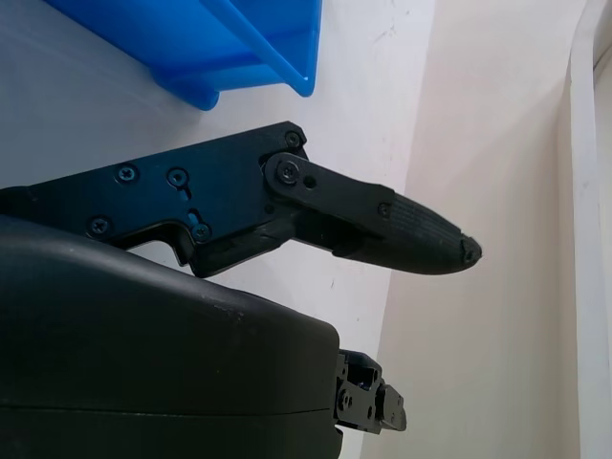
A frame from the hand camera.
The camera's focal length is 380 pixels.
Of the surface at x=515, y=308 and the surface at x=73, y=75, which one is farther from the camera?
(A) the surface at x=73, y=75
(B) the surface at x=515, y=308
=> B
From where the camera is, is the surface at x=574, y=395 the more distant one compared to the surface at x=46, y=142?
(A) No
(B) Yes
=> B
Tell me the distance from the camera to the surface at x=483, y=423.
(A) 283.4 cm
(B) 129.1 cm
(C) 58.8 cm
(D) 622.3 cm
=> C
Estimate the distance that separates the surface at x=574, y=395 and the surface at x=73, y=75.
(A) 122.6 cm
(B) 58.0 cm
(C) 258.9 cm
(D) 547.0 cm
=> B
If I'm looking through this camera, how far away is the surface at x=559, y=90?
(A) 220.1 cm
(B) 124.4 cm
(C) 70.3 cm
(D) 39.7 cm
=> C
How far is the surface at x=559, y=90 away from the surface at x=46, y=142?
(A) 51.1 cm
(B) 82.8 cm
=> B
